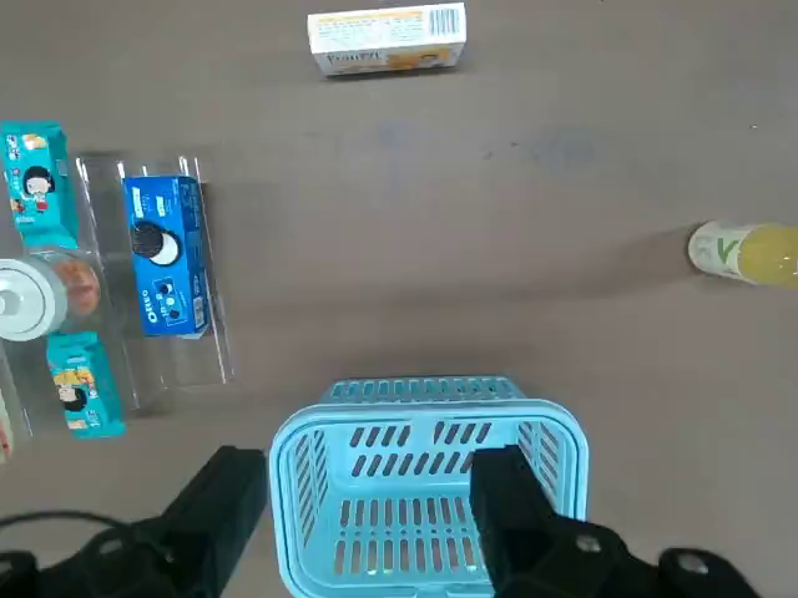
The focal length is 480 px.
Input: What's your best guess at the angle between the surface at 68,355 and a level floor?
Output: 4°
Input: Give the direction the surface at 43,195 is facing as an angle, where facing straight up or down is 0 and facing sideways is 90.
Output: 4°
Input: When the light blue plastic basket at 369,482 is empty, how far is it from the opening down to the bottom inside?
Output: 180 mm
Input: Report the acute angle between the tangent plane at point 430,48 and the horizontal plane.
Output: 87°
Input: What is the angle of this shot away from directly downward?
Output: 11°
